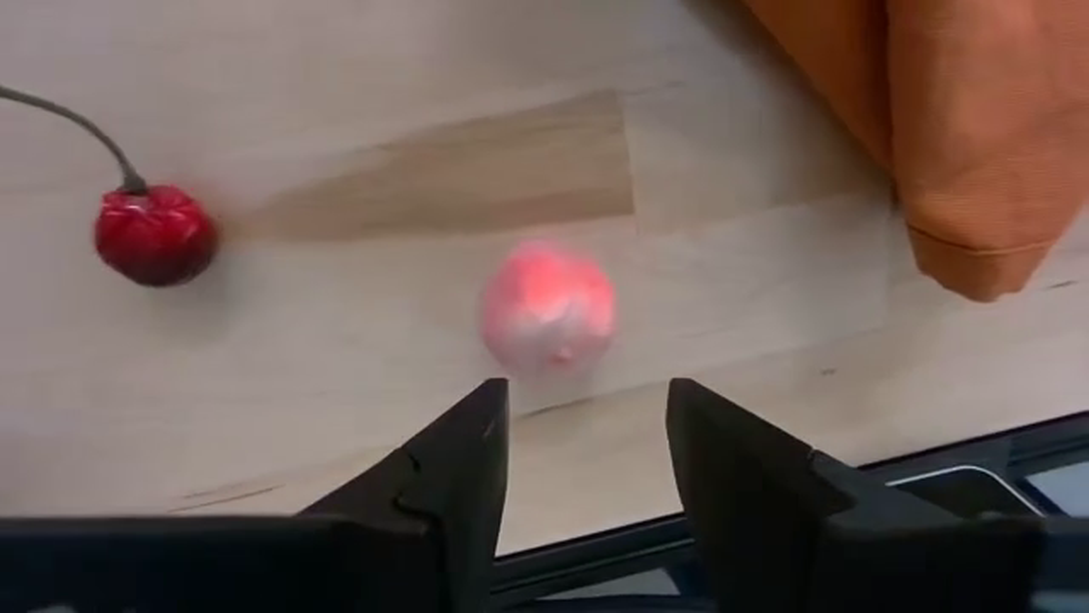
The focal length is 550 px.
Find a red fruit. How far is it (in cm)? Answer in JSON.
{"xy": [157, 239], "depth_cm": 11.8}
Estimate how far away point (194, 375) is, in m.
0.149
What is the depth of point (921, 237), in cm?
12.9
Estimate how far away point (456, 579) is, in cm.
6.6
